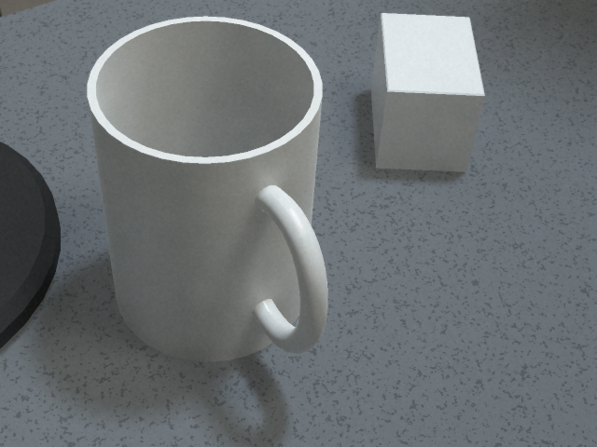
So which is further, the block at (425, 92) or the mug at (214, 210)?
The block.
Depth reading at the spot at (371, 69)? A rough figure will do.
About 53 cm.
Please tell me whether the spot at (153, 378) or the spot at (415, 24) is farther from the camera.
The spot at (415, 24).
